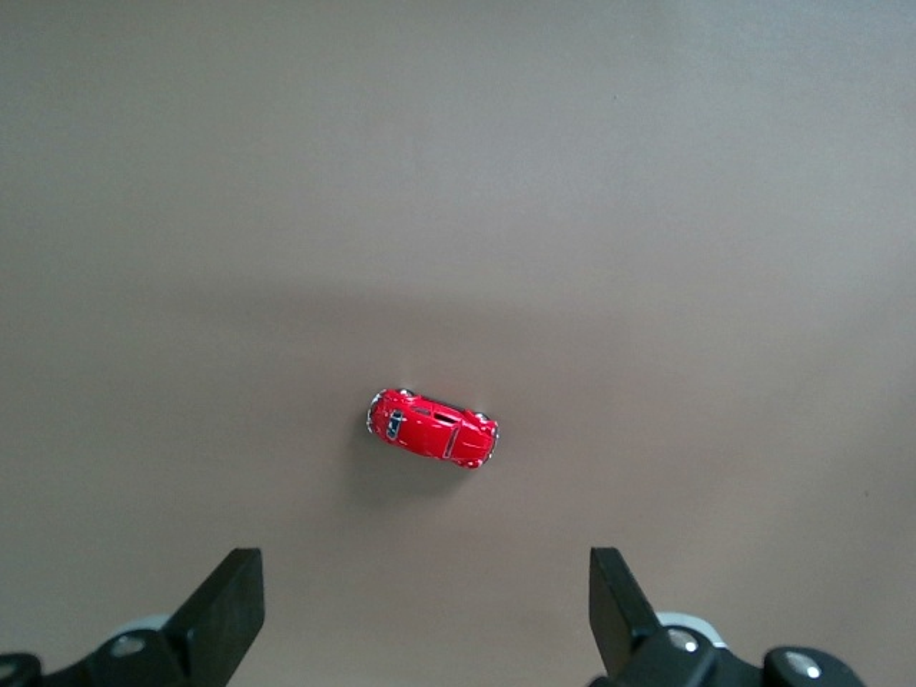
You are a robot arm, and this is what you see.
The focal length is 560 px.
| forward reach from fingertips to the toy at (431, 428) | 0.288m |
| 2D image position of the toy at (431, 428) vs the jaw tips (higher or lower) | higher |
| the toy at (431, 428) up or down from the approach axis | down |
